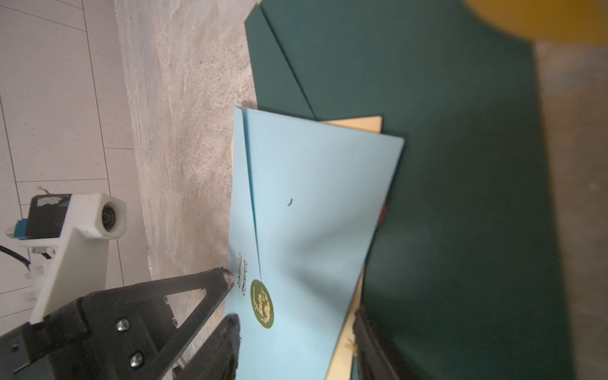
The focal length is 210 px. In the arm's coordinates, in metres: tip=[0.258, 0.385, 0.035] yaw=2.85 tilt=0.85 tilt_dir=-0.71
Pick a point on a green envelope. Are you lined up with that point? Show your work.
Green envelope: pixel (465, 300)
Going straight down, the gripper lands at: (326, 302)
Error right in the image ≈ 0.054 m
Error up in the image ≈ 0.025 m
Image right, in the arm's axes = (cos(yaw), sin(yaw)) = (cos(2.85), sin(2.85)) = (-0.958, 0.287)
Image up, in the arm's axes = (-sin(yaw), cos(yaw)) = (-0.287, -0.958)
Move = error right * image right + error up * image up = 0.054 * (-0.958, 0.287) + 0.025 * (-0.287, -0.958) = (-0.059, -0.008) m
Goal = tip + move = (0.258, 0.385) + (-0.059, -0.008) = (0.199, 0.377) m
Length of the move = sqrt((-0.059)^2 + (-0.008)^2) = 0.060 m
Lined up (within 0.02 m)? 0.060 >= 0.02, so no
